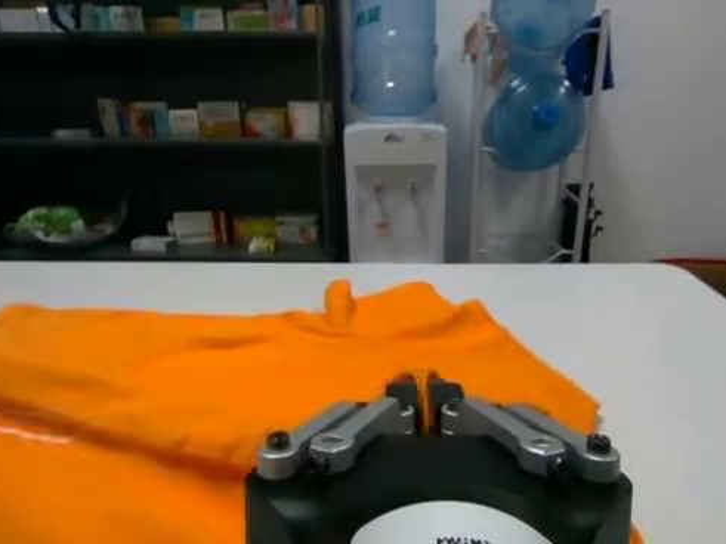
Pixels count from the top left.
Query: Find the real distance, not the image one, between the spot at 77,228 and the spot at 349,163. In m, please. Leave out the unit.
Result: 0.97
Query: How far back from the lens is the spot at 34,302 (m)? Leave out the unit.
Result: 0.56
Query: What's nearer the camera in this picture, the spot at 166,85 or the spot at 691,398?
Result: spot at 691,398
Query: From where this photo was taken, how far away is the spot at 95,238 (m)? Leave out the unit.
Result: 1.78
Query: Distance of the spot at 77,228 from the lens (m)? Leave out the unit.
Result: 1.71
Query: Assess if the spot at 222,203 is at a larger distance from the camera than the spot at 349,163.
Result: Yes.
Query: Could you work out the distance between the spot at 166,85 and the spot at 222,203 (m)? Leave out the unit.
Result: 0.45
